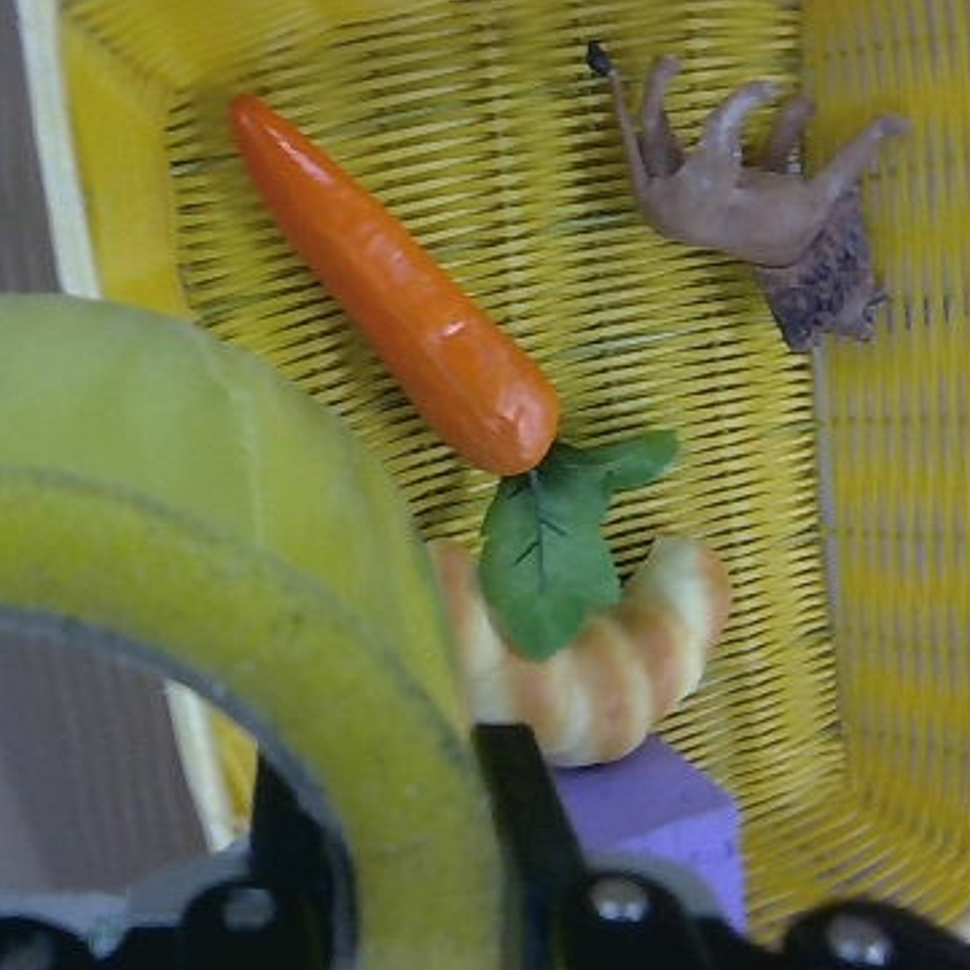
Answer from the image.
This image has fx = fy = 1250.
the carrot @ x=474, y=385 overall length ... 13 cm
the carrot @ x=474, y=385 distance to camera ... 37 cm
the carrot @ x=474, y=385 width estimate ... 3 cm
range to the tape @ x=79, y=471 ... 12 cm
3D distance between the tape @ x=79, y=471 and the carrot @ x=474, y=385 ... 26 cm
